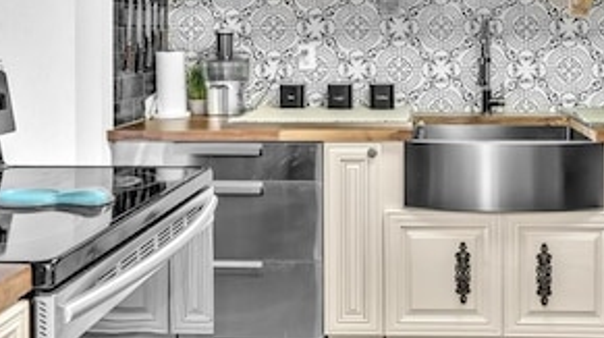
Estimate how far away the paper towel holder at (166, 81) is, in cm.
330.9
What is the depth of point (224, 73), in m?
3.434
